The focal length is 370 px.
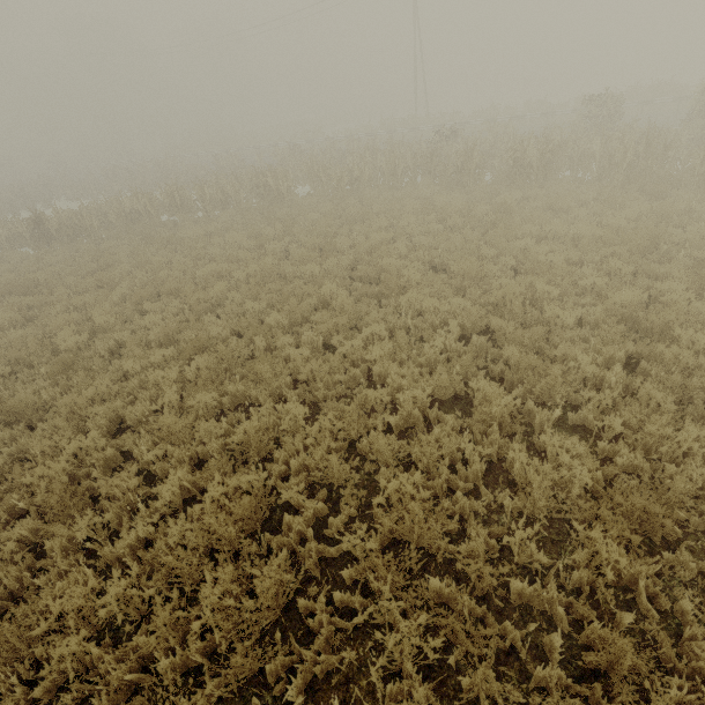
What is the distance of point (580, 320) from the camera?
7478 mm

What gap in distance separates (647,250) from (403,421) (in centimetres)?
829

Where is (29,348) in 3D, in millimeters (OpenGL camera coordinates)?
(-7741, 100, -8735)

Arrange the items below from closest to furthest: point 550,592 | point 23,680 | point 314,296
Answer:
point 550,592, point 23,680, point 314,296

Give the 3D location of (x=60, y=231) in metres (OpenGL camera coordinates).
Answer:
(-13.60, 5.63, -16.91)

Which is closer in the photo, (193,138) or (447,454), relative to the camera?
(447,454)

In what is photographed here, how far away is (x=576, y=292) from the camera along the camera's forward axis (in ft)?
26.6

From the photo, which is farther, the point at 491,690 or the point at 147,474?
the point at 147,474

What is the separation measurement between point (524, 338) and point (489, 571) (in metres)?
4.14

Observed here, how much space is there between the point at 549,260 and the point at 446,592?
7.87m

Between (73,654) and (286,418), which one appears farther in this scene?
(286,418)

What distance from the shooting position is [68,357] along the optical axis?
840 cm

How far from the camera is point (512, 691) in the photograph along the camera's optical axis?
9.84 feet

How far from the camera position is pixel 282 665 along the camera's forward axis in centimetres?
347

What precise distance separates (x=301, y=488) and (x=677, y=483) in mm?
4224

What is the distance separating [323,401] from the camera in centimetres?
635

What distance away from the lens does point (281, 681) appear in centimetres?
347

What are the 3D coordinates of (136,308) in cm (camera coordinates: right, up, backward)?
(-601, 124, -1019)

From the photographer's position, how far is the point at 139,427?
6.26 m

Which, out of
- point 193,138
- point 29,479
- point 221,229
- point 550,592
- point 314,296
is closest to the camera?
point 550,592

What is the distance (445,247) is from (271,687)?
388 inches
